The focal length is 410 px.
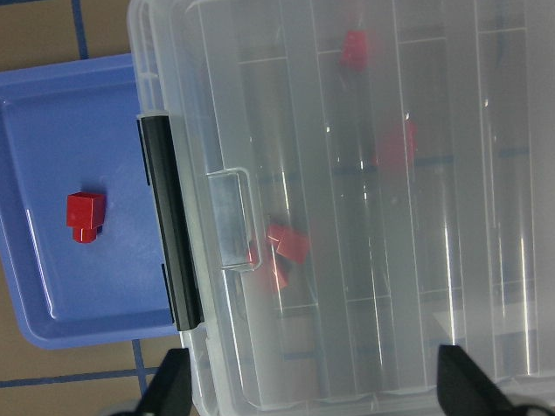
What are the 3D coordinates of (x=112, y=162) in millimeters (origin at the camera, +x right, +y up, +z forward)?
(-200, 54, 492)

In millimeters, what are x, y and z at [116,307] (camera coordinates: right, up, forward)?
(-206, -127, 520)

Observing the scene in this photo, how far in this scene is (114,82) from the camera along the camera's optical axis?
472mm

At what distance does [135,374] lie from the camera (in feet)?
1.757

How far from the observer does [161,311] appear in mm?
517

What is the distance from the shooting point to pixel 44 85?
18.33 inches

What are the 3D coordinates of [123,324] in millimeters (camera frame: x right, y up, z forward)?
(-193, -147, 510)

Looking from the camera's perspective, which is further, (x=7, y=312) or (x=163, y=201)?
(x=7, y=312)

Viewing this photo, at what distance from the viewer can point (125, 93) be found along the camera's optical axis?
0.479m

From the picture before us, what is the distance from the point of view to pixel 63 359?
0.533 metres

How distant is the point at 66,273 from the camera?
0.514 meters

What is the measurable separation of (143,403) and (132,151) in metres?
0.420

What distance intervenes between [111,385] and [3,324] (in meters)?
0.160

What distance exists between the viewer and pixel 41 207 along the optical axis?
50.1 cm

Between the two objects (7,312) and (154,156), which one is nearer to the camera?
(154,156)

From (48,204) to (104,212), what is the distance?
0.070 m

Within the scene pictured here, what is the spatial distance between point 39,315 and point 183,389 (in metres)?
0.467

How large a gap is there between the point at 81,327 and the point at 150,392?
18.23 inches

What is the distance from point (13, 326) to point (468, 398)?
0.578 m

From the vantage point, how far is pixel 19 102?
48.1 centimetres
